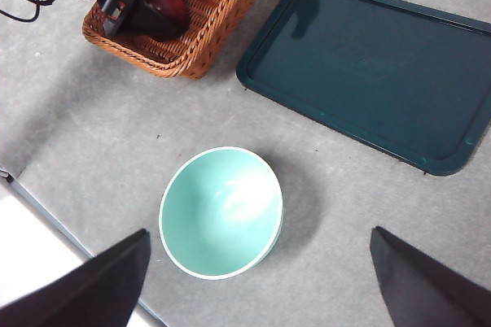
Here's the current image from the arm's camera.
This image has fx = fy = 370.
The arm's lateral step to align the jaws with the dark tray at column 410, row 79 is 6 inches to the right.
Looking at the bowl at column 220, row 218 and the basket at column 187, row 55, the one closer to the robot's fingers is the bowl.
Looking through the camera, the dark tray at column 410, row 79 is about 15 inches away.
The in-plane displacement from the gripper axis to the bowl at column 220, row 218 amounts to 2 inches to the left and 5 inches down.
